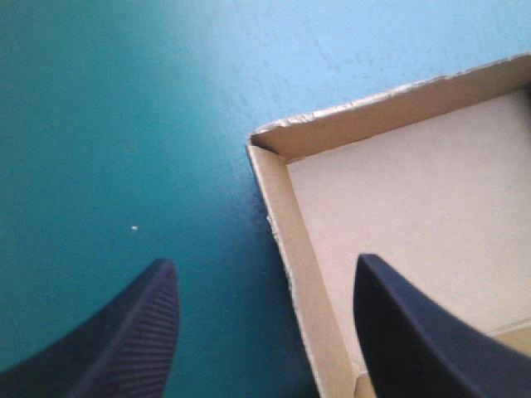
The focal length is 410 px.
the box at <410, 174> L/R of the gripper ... right
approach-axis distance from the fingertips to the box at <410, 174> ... 8 inches
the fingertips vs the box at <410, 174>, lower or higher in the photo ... lower
